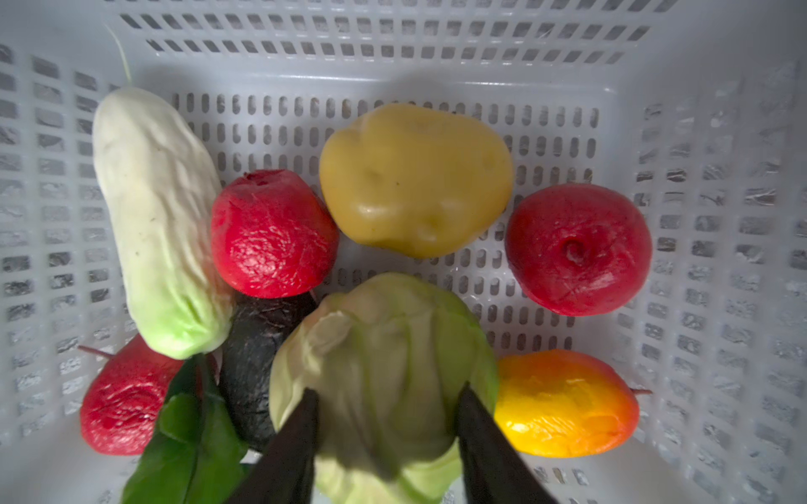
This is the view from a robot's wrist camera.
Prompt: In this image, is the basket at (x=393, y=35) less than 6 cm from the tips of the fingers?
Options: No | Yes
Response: No

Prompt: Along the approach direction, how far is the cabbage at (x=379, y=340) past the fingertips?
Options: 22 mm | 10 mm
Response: 10 mm

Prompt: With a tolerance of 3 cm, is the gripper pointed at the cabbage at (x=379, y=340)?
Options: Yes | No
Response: Yes

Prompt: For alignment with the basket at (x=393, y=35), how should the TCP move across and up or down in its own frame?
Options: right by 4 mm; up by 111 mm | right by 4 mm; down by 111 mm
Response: right by 4 mm; up by 111 mm

